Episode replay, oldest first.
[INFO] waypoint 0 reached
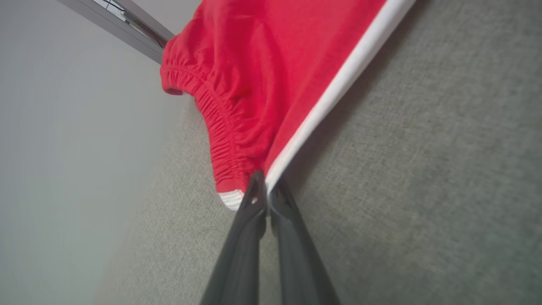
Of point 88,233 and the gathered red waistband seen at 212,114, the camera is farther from point 88,233.
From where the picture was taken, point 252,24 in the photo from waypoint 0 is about fifteen centimetres away.
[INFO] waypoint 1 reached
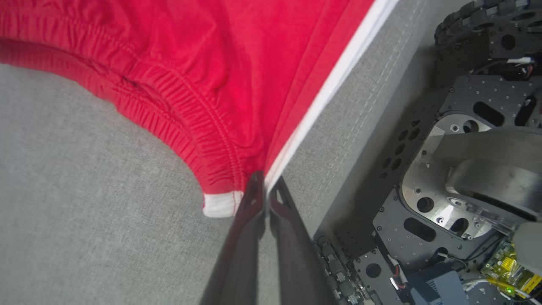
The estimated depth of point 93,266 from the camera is fourteen centimetres.
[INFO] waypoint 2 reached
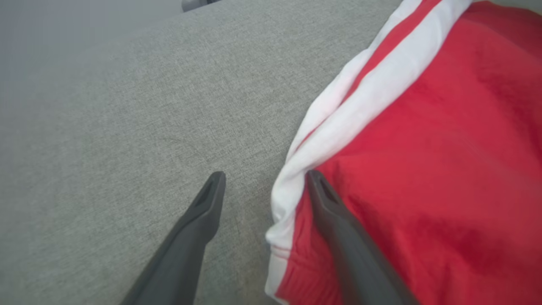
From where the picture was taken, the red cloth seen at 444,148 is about eleven centimetres away.
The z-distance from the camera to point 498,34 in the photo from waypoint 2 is fourteen centimetres.
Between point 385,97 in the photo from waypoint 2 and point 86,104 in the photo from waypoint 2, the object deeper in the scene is point 86,104 in the photo from waypoint 2.
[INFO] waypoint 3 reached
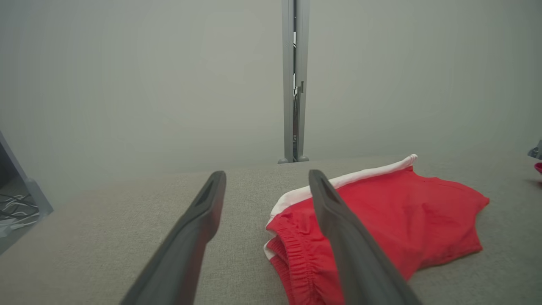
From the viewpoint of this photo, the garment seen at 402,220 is twenty-three centimetres away.
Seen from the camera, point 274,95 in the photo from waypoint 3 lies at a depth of sixty-four centimetres.
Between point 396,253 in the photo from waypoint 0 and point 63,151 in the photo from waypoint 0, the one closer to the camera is point 396,253 in the photo from waypoint 0.
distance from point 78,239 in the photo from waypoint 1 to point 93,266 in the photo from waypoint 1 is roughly two centimetres
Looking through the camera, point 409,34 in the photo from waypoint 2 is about fourteen centimetres away.
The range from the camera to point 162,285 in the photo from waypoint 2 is five centimetres.
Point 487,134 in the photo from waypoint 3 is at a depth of seventy-three centimetres.
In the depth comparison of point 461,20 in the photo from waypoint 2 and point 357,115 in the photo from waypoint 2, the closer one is point 357,115 in the photo from waypoint 2.
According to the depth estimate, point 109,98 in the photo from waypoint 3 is fifty-nine centimetres from the camera.
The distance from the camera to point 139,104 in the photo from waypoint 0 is forty-two centimetres.
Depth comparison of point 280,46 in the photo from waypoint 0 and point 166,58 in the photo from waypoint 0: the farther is point 166,58 in the photo from waypoint 0.
